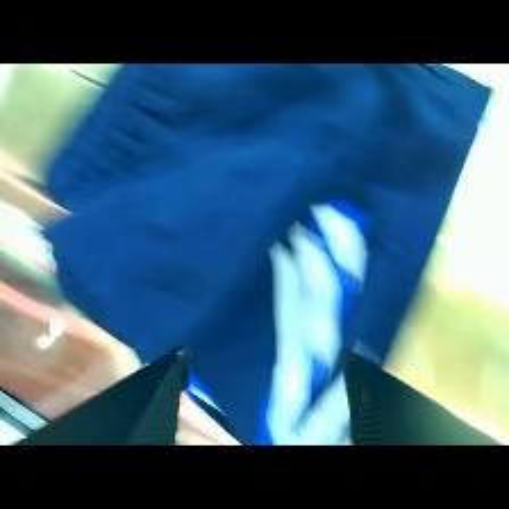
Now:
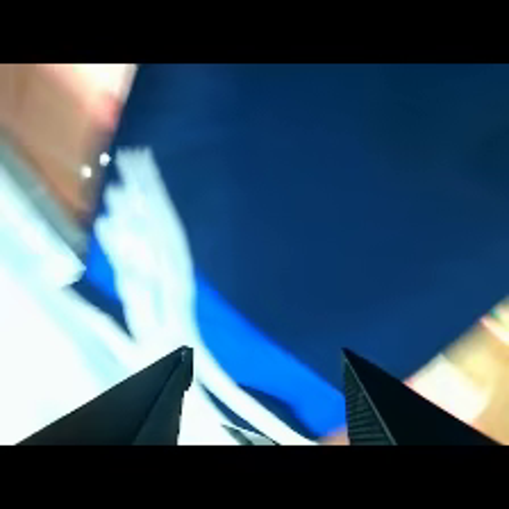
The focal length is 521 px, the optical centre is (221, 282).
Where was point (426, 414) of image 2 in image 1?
on the gripper
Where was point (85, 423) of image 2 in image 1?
on the gripper
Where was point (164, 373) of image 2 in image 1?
on the gripper
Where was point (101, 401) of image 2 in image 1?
on the gripper
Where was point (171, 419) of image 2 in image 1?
on the gripper
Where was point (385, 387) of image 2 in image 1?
on the gripper
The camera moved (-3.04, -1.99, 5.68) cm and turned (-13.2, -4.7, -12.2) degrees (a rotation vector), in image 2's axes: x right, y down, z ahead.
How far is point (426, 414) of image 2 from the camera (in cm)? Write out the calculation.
Same point in image 1: it moves with the camera, so can't triangulate
Estimated depth ≈ 11.6 cm
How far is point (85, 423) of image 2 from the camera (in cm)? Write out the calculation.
Same point in image 1: it moves with the camera, so can't triangulate
Estimated depth ≈ 11.1 cm
